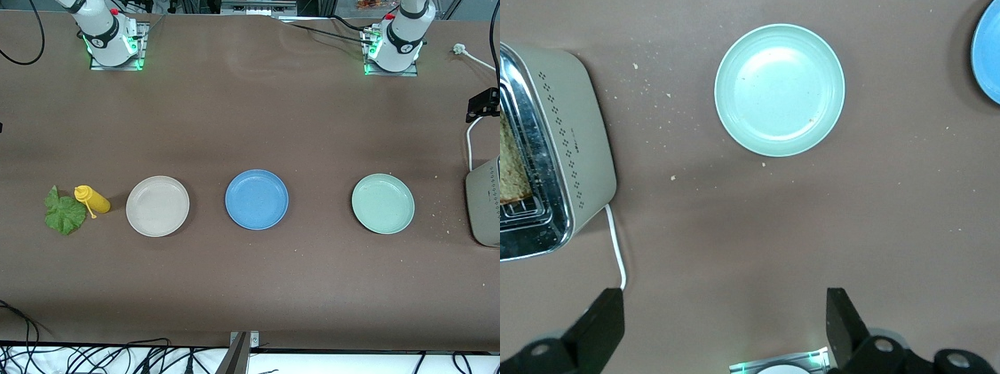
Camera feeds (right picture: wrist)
hmm, the beige toaster at pixel x=571, y=126... left of my hand or right?
A. right
B. left
B. left
Do you know how far the fingertips are from the pale green plate at pixel x=780, y=91?
A. 121 millimetres
B. 226 millimetres
C. 424 millimetres
D. 65 millimetres
C. 424 millimetres
After a 540 millimetres push forward along its pointing axis, is the end effector still shy of the beige toaster at pixel x=571, y=126?
A. Yes
B. No
B. No
